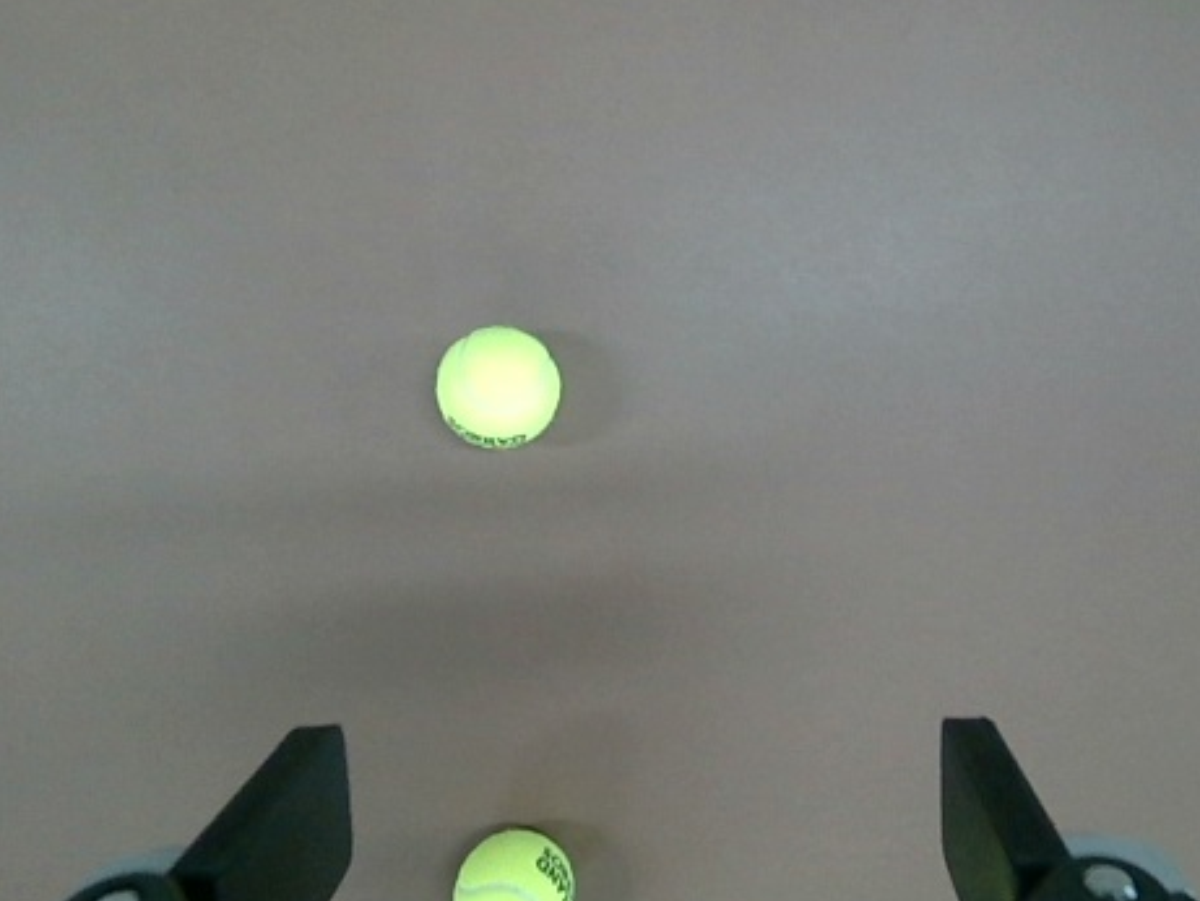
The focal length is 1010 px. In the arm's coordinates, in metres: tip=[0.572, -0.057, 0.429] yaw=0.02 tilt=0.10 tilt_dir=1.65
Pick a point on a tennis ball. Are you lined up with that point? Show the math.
Tennis ball: at (511, 899)
Where the gripper would land: (691, 462)
Gap right in the image: about -0.101 m
Gap up in the image: about -0.229 m
Image right, in the arm's axes = (cos(yaw), sin(yaw)) = (cos(0.02), sin(0.02)) = (1.000, 0.020)
Image up, in the arm's axes = (-sin(yaw), cos(yaw)) = (-0.020, 1.000)
Move = gap right * image right + gap up * image up = -0.101 * (1.000, 0.020) + (-0.229) * (-0.020, 1.000) = (-0.096, -0.231) m
New position = tip + move = (0.572, -0.057) + (-0.096, -0.231) = (0.476, -0.288) m
Distance to move = sqrt((-0.096)^2 + (-0.231)^2) = 0.250 m
Lined up (within 0.02 m)? 0.250 >= 0.02, so no
